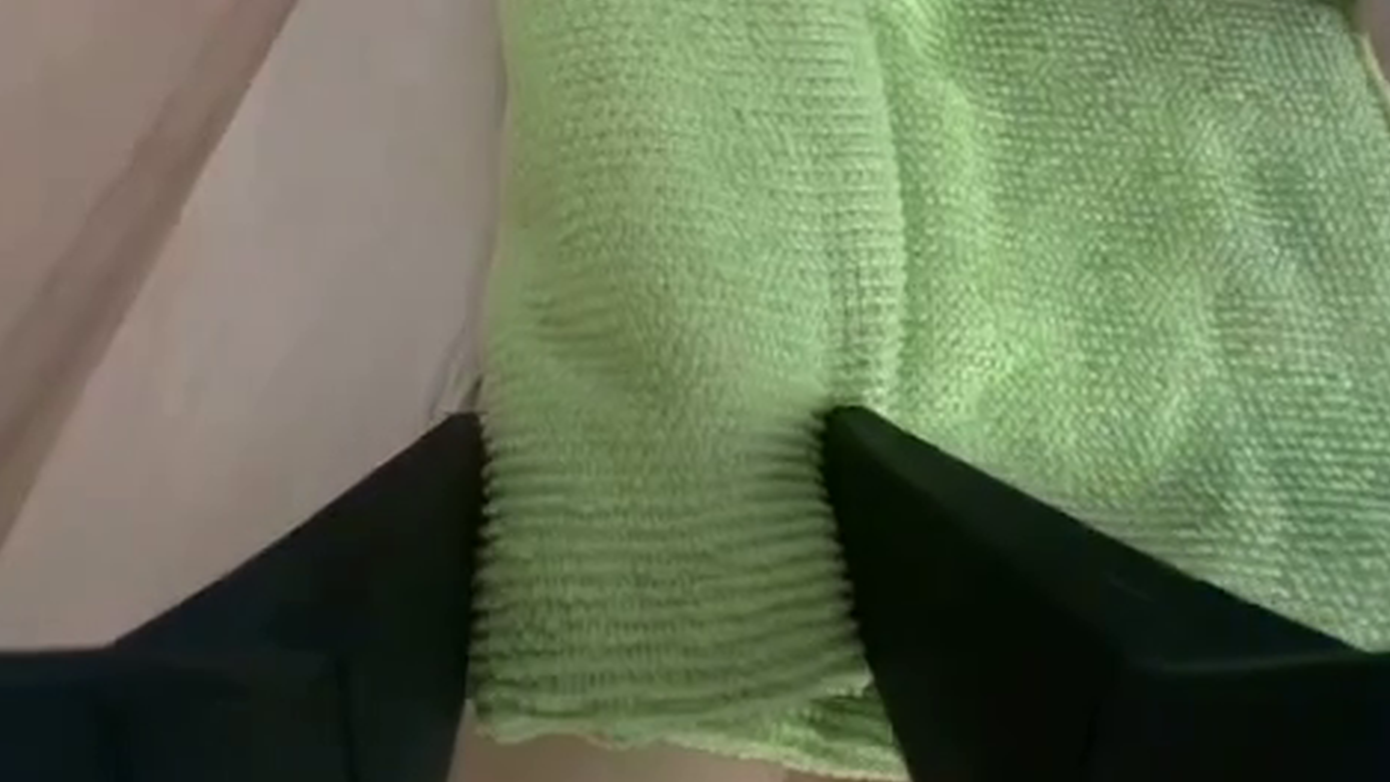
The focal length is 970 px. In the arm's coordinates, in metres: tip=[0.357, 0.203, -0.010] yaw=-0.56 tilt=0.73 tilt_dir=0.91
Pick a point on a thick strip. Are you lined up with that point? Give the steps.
Thick strip: pixel (683, 285)
Where the gripper would land if lowered vertically: (657, 451)
Error right in the image ≈ 0.003 m
Error up in the image ≈ 0.018 m
Image right, in the arm's axes = (cos(yaw), sin(yaw)) = (cos(-0.56), sin(-0.56)) = (0.847, -0.531)
Image up, in the arm's axes = (-sin(yaw), cos(yaw)) = (0.531, 0.847)
Move = error right * image right + error up * image up = 0.003 * (0.847, -0.531) + 0.018 * (0.531, 0.847) = (0.012, 0.014) m
Target = tip + move = (0.357, 0.203) + (0.012, 0.014) = (0.369, 0.217) m
Distance to move = sqrt(0.012^2 + 0.014^2) = 0.018 m
Lined up (within 0.02 m)? 0.018 < 0.02, so yes
